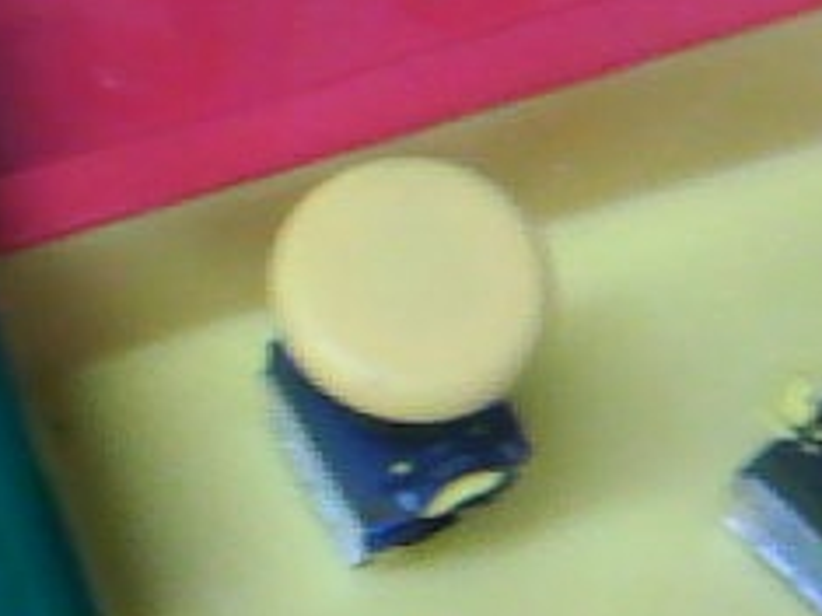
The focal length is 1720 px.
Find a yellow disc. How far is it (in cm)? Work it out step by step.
Pixel: (411, 267)
Endpoints: (271, 290), (547, 290)
Size in the image = 547 - 271 = 276 px
True size: about 3.6 cm
Depth = focal length * true size / size in the image = 1720 * 3.6 / 276 = 22.4 cm
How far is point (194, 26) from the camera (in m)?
0.331
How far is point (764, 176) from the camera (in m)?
0.316
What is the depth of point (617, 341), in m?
0.307
